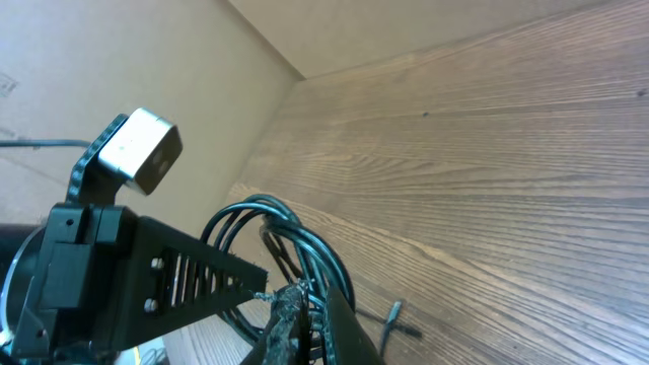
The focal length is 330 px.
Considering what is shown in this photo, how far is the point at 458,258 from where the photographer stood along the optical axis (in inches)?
14.78

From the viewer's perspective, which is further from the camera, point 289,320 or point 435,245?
point 435,245

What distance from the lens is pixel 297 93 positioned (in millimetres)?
1004

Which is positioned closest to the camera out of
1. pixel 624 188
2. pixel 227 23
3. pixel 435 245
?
pixel 624 188

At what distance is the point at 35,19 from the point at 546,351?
103.5cm

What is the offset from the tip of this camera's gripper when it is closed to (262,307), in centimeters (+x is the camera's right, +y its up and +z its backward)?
(-10.1, -18.0, -46.1)

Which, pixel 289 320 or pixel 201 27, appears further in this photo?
pixel 201 27

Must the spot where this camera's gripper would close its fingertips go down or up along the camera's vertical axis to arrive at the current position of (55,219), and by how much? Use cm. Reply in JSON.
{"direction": "up", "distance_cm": 1.8}

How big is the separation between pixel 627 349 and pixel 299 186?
1.801 feet

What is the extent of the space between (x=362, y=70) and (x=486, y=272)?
0.574m

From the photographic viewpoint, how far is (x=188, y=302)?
0.176 metres

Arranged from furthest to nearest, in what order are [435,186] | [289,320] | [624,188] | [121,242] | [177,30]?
[177,30] > [435,186] > [624,188] > [121,242] > [289,320]

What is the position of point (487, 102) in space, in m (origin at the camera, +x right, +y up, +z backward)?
(0.235, 0.111, -0.465)

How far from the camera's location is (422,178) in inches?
18.72

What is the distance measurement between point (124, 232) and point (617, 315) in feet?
1.164

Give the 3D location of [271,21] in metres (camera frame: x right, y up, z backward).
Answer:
(-0.131, 0.414, -0.854)

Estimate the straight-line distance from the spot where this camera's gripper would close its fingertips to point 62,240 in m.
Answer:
0.120

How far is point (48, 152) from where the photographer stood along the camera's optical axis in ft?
2.451

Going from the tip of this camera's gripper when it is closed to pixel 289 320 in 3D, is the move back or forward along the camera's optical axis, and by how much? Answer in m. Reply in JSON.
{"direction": "back", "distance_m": 0.024}

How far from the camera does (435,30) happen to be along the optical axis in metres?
0.597

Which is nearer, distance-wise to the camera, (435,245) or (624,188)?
(624,188)

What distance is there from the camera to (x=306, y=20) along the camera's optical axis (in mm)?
769

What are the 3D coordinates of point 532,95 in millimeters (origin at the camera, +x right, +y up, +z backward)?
(271, 109, -419)

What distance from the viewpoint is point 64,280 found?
136 mm

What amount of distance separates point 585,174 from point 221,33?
2.962ft

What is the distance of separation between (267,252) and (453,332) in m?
0.404

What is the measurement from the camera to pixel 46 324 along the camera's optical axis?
0.129m
